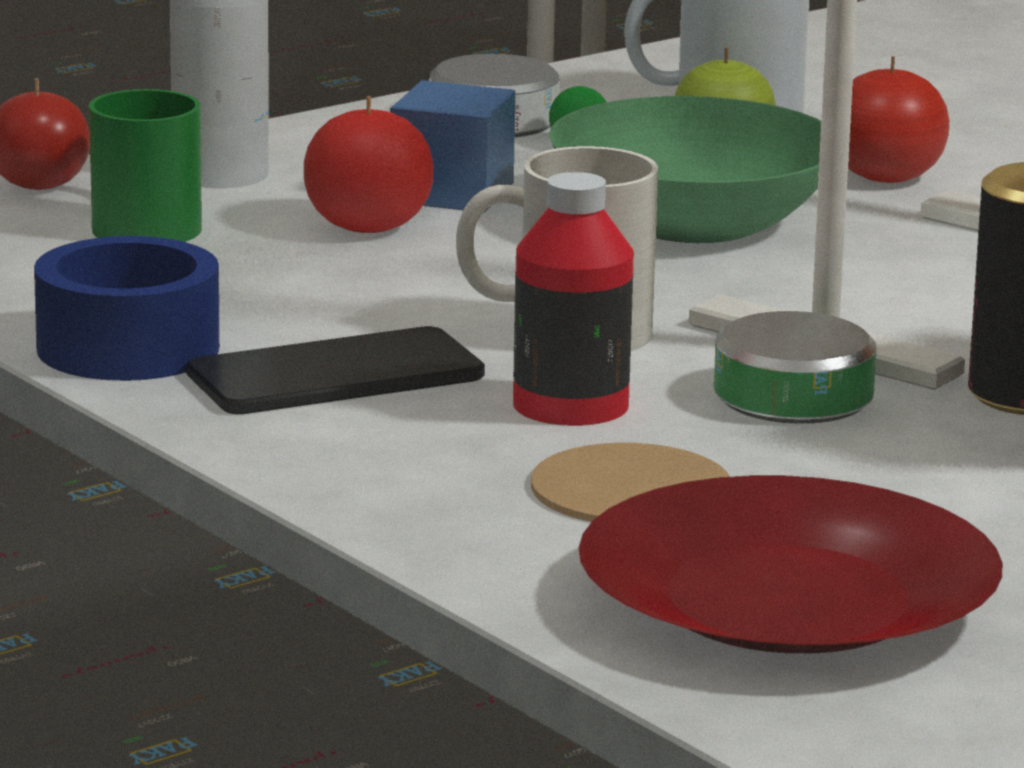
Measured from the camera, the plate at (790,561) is 1.75 m away.
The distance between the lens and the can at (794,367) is 1.92 m.
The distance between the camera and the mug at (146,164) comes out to 2.16 m.
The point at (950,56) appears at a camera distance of 2.60 m.
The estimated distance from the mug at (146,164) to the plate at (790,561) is 0.57 m.
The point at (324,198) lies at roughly 2.18 m from the camera.
